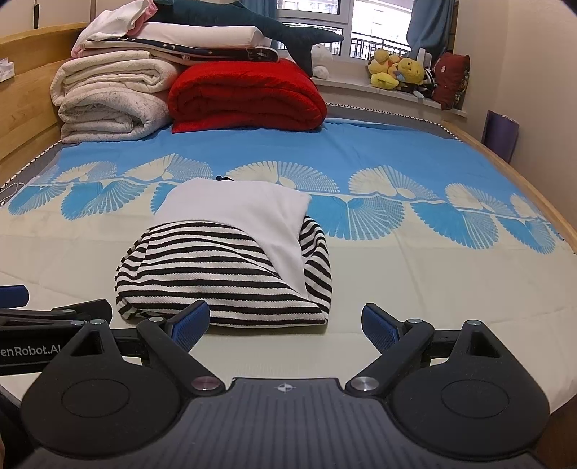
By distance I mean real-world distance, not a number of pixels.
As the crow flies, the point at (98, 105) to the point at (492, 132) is 190.4 cm.
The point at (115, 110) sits 80.3 cm from the camera.
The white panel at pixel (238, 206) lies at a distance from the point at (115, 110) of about 83.6 cm.
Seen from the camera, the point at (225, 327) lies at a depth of 32.7 cm.
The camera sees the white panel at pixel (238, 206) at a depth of 40.1 cm.
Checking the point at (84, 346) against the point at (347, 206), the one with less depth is the point at (84, 346).
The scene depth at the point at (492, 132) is 106.9 cm.
